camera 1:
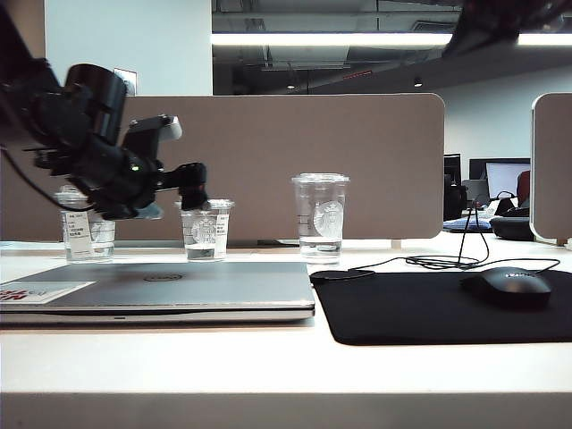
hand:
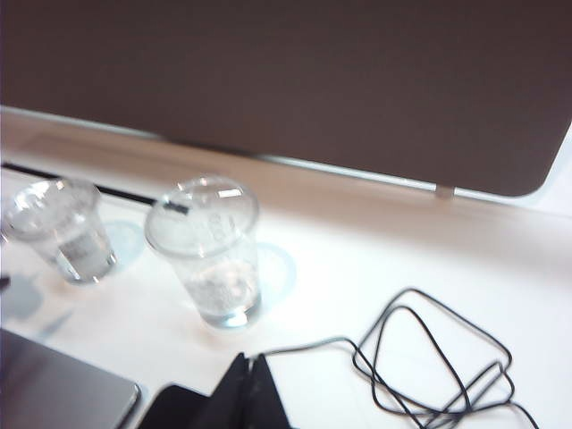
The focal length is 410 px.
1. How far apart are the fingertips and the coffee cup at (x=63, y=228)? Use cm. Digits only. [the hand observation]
38.5
